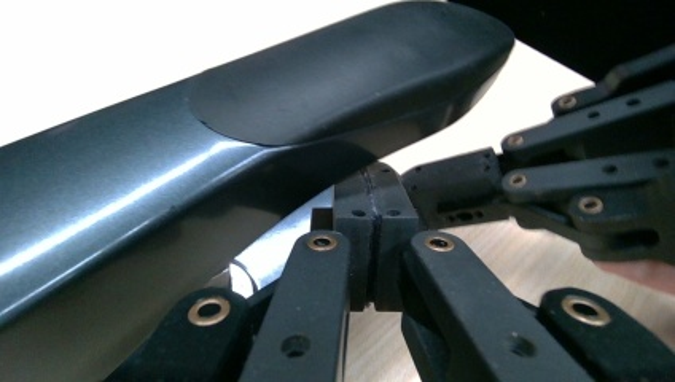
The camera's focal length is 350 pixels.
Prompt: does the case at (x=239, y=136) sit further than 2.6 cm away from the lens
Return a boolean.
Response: true

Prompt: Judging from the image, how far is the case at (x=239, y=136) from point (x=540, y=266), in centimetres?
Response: roughly 16.5 cm

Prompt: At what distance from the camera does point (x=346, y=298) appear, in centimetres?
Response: roughly 6.2 cm

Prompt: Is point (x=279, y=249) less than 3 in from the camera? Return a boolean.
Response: false

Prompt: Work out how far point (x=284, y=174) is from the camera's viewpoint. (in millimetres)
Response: roughly 67 mm

